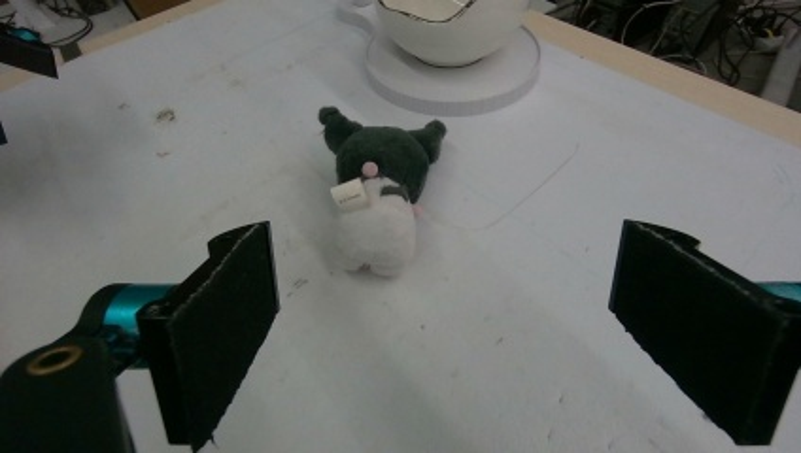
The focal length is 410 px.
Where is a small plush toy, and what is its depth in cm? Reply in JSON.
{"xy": [388, 155], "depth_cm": 25.4}
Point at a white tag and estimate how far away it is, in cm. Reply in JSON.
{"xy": [348, 193], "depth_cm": 22.4}
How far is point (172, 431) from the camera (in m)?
0.07
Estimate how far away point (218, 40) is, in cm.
45.8
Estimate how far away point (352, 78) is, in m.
0.39
